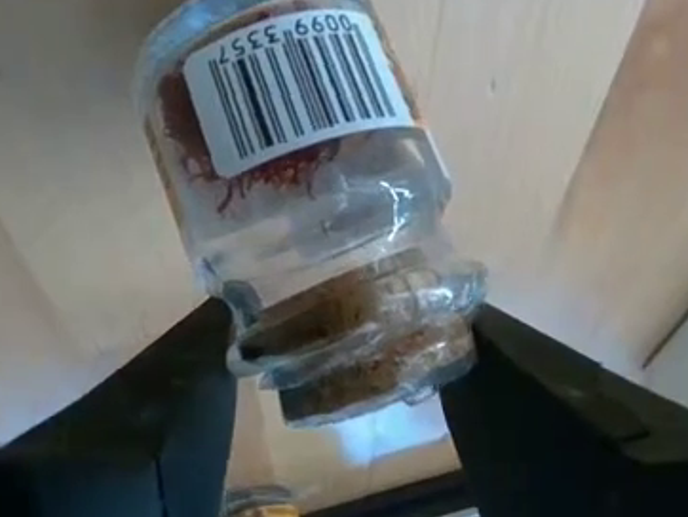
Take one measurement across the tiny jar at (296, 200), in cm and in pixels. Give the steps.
Physical size ≈ 3.9 cm
Edges: (183, 244), (435, 148)
Size in the image = √((435 − 183)² + (244 − 148)²) = 270 px
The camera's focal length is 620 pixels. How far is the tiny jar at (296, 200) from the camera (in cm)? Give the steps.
Distance = focal length × physical size / size in the image = 620 × 3.9 / 270 = 9.0 cm
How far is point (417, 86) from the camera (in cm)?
12.4
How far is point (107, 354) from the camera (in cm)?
16.4
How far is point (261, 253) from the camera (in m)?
0.083
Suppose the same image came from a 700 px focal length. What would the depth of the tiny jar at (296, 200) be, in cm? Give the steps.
Distance = focal length × physical size / size in the image = 700 × 3.9 / 270 = 10.1 cm
